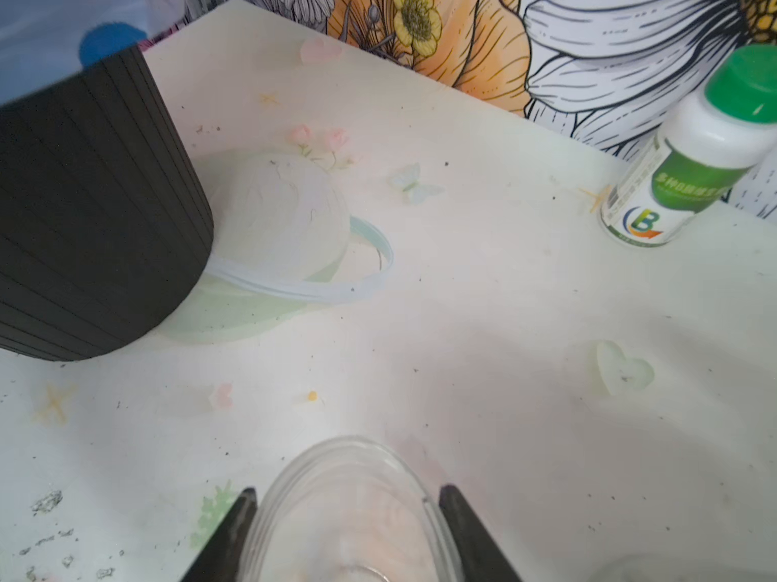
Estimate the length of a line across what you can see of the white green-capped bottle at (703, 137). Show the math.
Physical span ≈ 5.0 cm
Opposite edges: (675, 106), (740, 176)
Span in pixels = √((740 - 675)² + (176 - 106)²) = 96 px
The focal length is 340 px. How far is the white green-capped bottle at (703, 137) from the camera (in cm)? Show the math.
Distance = focal length × physical span / span in pixels = 340 × 5.0 / 96 = 17.7 cm
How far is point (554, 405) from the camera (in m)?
0.21
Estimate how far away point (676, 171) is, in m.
0.20
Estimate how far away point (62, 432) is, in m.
0.23
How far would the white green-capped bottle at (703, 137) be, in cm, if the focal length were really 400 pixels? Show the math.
Distance = focal length × physical span / span in pixels = 400 × 5.0 / 96 = 20.8 cm
